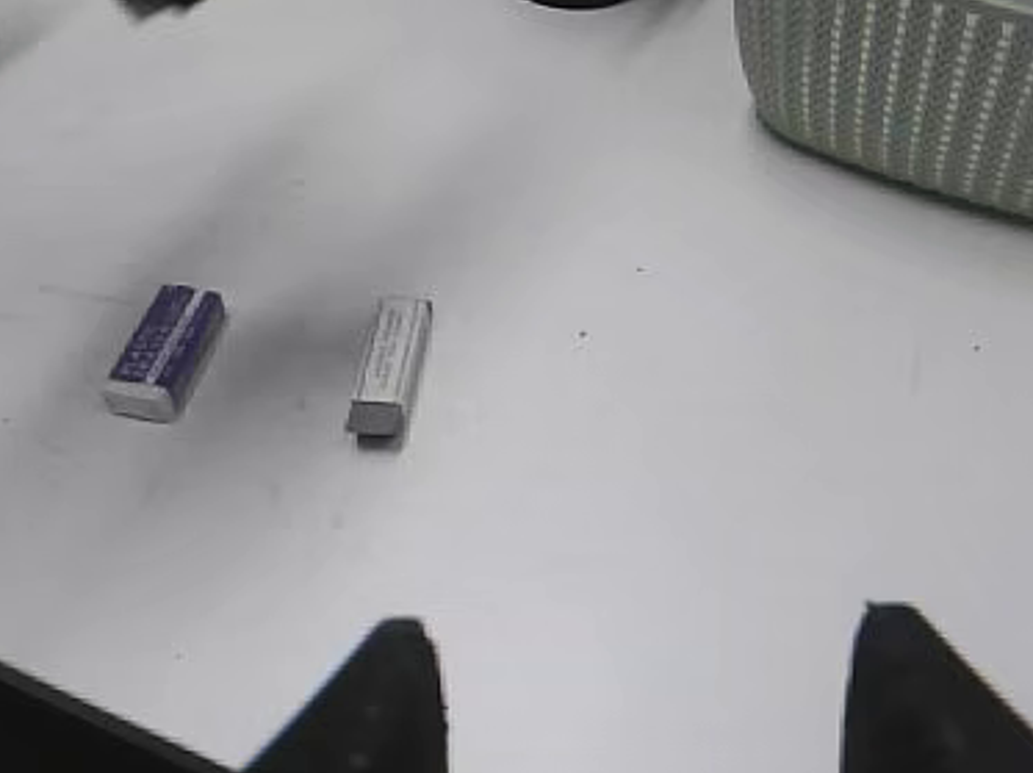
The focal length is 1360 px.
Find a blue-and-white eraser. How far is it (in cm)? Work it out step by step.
Pixel: (156, 372)
Edges: (133, 417), (197, 288)
Apparent span = √((197 - 133)² + (417 - 288)²) = 144 px
Physical span ≈ 4.8 cm
Distance = focal length · physical span / apparent span = 1360 · 4.8 / 144 = 45.3 cm
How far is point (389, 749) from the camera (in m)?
0.096
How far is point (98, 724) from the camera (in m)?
0.365
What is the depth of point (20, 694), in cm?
37.8
